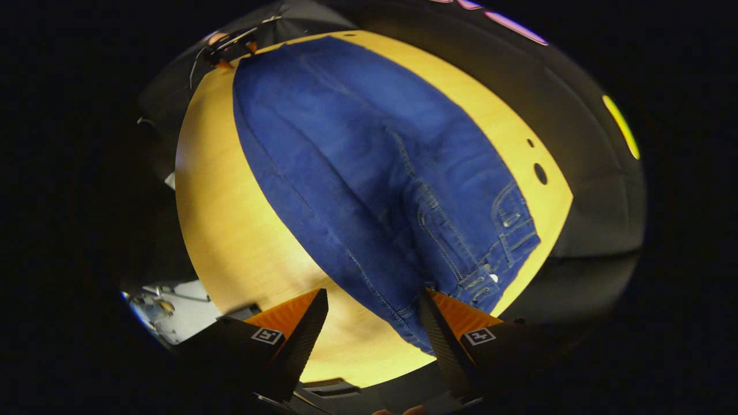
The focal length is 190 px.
**Question:** Depth to the table located at (219, 202), please. (Unit: mm)
**Answer:** 198 millimeters.

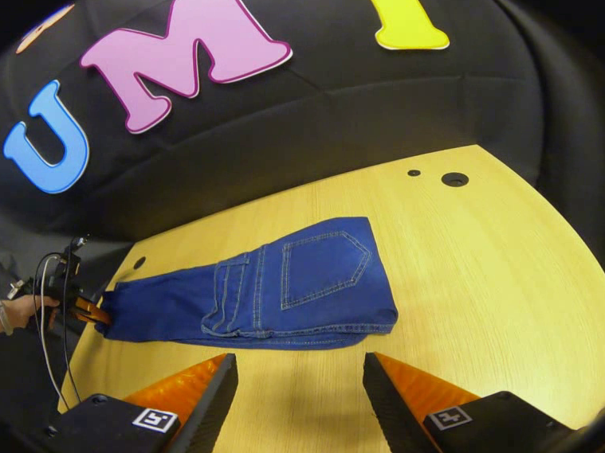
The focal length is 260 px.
**Question:** Depth to the bench located at (498, 291), please. (Unit: mm)
**Answer:** 228 millimeters.

